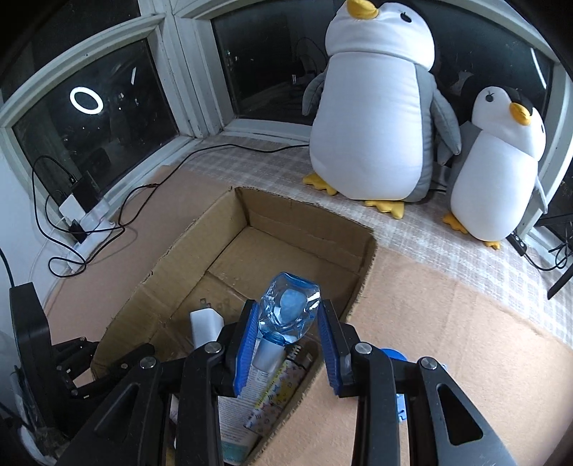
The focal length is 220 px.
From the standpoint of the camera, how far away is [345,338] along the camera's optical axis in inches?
3.23

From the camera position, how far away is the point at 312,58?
10.98 inches

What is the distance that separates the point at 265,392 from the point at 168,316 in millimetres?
139

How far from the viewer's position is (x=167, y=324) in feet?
0.682

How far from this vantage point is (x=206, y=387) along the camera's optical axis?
55 mm

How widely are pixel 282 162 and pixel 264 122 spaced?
158mm

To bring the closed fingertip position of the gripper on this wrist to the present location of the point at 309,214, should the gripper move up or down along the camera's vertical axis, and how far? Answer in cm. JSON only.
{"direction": "up", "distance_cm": 6.9}

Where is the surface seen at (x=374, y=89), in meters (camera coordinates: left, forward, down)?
(-0.088, 0.171, -0.163)

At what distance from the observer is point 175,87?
1.193ft

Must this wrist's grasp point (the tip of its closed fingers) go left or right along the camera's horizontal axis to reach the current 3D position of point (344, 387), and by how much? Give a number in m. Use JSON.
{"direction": "right", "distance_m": 0.018}

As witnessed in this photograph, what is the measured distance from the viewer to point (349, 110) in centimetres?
20.2

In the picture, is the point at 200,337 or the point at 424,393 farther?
the point at 200,337

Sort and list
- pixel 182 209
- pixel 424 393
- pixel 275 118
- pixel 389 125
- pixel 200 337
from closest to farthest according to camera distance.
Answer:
pixel 424 393 → pixel 200 337 → pixel 389 125 → pixel 182 209 → pixel 275 118

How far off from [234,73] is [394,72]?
0.398 metres

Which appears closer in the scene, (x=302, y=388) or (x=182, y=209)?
(x=302, y=388)

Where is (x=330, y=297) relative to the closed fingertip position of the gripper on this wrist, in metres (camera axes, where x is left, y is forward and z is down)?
(-0.040, 0.078, 0.011)

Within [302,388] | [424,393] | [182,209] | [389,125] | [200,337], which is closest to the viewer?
[424,393]

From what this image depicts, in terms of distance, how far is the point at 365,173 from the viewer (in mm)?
235

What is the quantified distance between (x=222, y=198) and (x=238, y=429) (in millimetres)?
219

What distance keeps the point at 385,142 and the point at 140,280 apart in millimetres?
350

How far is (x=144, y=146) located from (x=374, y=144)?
0.508 metres

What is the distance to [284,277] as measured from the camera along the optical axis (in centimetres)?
12.8

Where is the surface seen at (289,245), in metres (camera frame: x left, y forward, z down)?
(-0.002, 0.250, -0.004)

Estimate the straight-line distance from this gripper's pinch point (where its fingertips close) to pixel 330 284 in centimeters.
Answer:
9.6

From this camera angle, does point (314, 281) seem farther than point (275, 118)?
No

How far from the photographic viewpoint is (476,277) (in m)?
0.197

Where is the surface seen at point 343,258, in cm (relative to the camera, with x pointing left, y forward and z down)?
(-5.6, 21.9, 1.0)
